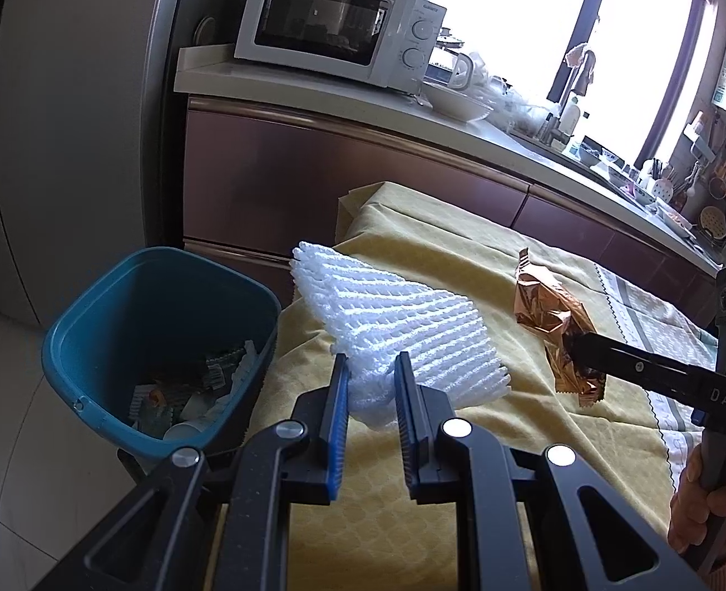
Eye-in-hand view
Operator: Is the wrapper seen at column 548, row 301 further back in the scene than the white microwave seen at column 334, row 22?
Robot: No
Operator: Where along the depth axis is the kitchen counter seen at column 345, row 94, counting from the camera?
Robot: 53.5 centimetres
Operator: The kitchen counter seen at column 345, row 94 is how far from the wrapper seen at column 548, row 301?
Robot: 53.1 centimetres
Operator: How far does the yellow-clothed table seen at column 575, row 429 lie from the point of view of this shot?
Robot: 21.3 centimetres
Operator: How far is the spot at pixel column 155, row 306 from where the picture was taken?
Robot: 33.5 centimetres
